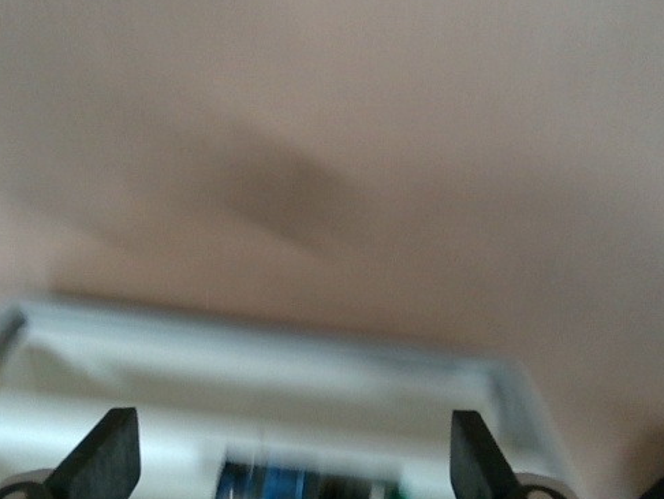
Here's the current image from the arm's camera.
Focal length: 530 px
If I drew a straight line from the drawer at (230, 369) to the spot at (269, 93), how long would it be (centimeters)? About 14.1 centimeters.
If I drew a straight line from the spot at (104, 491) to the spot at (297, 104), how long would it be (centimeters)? About 16.8 centimeters.
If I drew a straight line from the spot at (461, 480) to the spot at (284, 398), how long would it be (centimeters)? About 15.8 centimeters.
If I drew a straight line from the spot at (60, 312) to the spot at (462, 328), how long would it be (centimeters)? About 21.3 centimeters.
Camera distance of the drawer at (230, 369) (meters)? Depth: 0.277 meters.
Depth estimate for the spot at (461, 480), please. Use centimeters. The depth is 13.9 centimeters.
